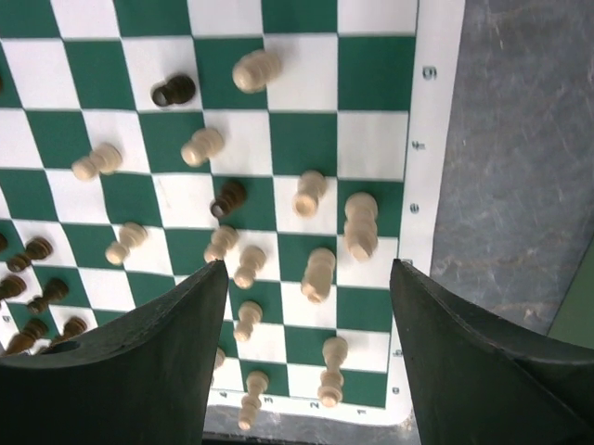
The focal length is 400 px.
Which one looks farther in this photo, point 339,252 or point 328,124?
point 339,252

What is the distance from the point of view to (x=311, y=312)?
27.2 cm

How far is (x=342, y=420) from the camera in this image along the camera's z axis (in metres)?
0.316

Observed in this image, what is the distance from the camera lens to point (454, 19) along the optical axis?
0.181 metres

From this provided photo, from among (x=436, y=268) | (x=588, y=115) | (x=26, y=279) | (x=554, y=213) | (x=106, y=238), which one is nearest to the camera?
(x=588, y=115)

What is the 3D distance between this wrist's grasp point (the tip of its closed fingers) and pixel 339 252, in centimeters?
10.0

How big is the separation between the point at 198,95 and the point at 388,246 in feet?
0.454

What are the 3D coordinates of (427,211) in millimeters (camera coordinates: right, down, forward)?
(74, -6, 224)

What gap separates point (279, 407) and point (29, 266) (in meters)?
0.209

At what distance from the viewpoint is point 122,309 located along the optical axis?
301 millimetres

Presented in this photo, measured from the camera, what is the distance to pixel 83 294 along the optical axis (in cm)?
30.1

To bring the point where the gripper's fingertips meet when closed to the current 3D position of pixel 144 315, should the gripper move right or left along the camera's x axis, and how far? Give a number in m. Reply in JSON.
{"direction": "left", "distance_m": 0.040}

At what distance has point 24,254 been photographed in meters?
0.270

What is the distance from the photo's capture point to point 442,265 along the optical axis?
0.241 m

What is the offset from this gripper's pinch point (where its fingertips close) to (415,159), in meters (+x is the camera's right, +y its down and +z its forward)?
(0.060, -0.052, 0.064)

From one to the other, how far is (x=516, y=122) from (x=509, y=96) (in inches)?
0.55

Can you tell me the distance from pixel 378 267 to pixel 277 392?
0.141m

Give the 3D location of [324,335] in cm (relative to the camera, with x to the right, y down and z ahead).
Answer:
(1.9, 7.9, 27.9)

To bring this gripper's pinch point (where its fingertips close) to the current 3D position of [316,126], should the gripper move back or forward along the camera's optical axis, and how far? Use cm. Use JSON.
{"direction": "forward", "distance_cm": 6.5}

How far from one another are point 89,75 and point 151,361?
19.8 centimetres

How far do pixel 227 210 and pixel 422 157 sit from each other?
0.109 m

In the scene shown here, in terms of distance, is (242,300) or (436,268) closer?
(436,268)

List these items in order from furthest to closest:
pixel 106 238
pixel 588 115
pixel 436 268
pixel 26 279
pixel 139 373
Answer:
pixel 26 279 → pixel 106 238 → pixel 436 268 → pixel 588 115 → pixel 139 373

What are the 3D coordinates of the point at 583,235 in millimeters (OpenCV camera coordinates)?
(161, 8, 217)

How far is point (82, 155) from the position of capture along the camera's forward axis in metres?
0.247

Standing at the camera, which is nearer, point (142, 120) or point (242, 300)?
point (142, 120)

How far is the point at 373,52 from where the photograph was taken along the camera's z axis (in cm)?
19.3
